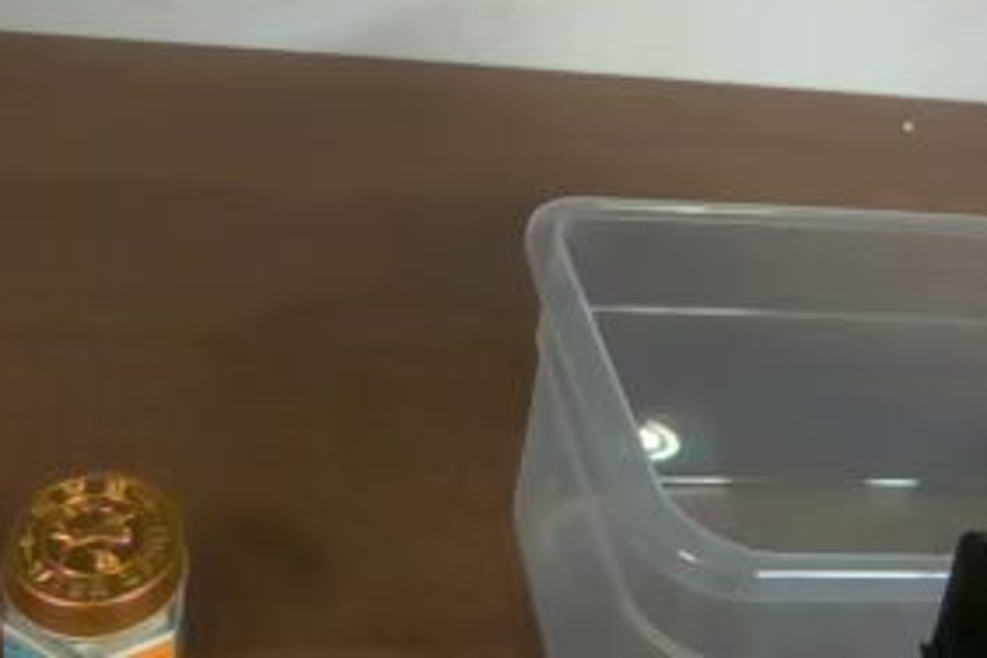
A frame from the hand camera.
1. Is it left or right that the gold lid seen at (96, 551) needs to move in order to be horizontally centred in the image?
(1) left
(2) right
(2) right
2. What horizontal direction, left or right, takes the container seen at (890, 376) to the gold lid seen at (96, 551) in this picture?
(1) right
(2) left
(2) left
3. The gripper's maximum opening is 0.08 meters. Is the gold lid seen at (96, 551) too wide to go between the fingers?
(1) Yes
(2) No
(2) No
